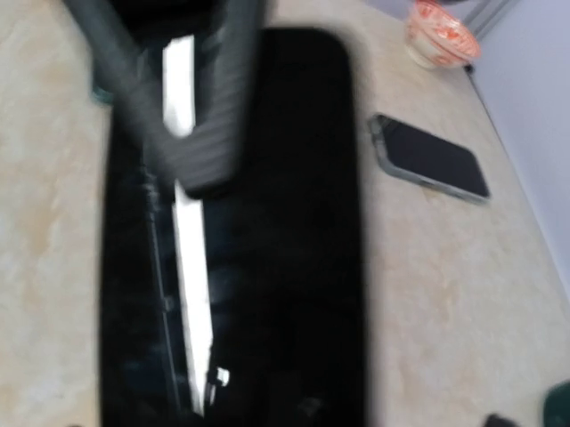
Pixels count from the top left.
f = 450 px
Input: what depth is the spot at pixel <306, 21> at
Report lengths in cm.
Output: 49.8 centimetres
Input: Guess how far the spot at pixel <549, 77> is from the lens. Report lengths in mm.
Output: 544 millimetres
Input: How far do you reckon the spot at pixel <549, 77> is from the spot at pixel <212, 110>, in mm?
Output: 598 millimetres
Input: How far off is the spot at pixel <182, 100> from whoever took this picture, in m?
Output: 0.114 metres
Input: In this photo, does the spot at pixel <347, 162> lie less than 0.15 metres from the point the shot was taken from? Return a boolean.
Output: true
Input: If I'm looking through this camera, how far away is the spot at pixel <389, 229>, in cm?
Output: 37.3 centimetres
